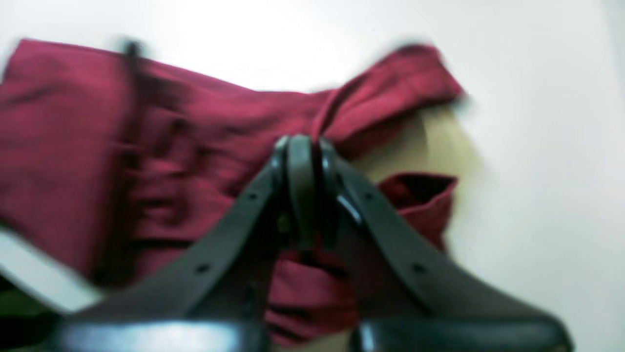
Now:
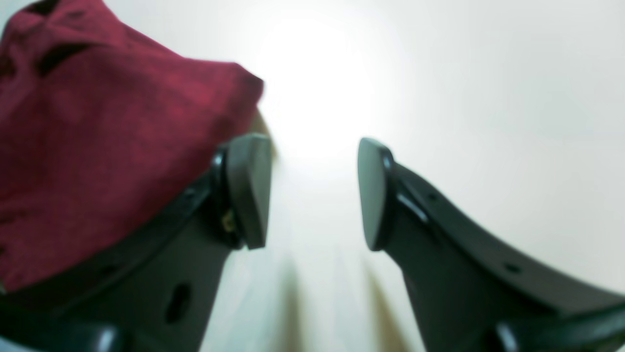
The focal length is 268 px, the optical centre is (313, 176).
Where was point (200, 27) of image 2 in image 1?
[117, 17]
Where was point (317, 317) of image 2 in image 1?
hidden
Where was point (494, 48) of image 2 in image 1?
out of view
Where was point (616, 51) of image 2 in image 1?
out of view
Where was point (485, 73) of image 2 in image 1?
out of view
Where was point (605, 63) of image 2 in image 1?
out of view
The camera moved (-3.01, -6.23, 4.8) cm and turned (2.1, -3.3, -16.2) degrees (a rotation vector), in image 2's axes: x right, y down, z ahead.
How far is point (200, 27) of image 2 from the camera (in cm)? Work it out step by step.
In image 1: (117, 17)
Lens distortion: small
With the camera's turn undone = (117, 17) rotated by (-2.1, 3.3, 16.2) degrees = (191, -8)
Parallax in y = -8 - 27 = -35 px
Pixels from centre = -8 - 176 = -184 px
Depth = (focal length * move down - pixels from centre * move ahead) / parallax = (268 * (-6.23) - (-184) * 4.8) / (-35) = (-1669.64 - (-883.2)) / (-35) = -786.44 / (-35) = 22.5 cm
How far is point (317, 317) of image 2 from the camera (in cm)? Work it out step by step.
In image 1: hidden, so can't triangulate
Estimated depth: about 15.0 cm
